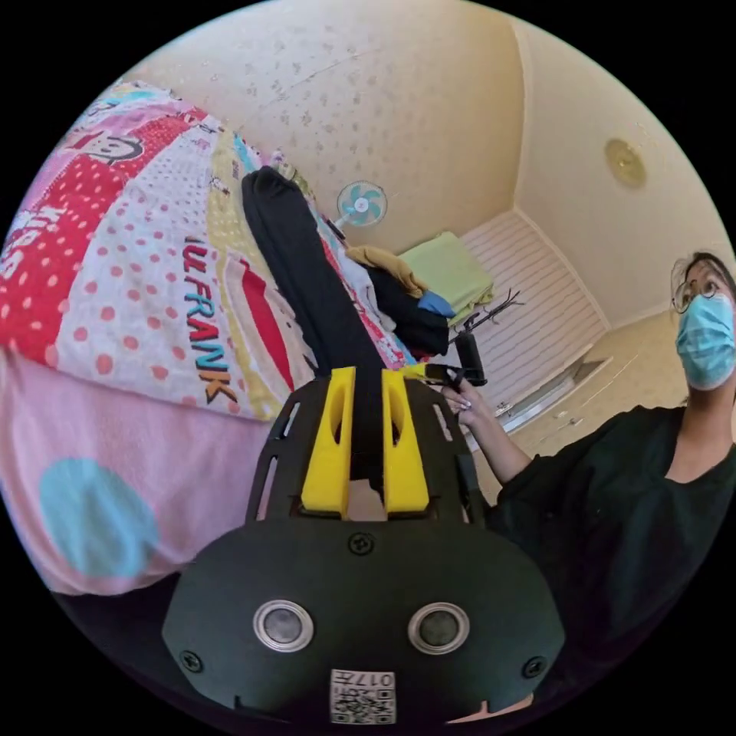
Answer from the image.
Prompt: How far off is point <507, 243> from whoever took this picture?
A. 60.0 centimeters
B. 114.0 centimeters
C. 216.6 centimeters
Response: C

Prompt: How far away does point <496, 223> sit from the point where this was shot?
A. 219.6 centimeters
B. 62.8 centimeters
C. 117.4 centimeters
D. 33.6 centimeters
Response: A

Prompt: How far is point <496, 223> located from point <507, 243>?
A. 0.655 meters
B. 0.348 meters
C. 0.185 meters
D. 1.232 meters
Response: B

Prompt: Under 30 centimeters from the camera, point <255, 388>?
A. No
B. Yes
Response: B

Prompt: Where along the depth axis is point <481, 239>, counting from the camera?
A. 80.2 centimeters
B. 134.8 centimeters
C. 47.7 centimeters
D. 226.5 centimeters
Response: D

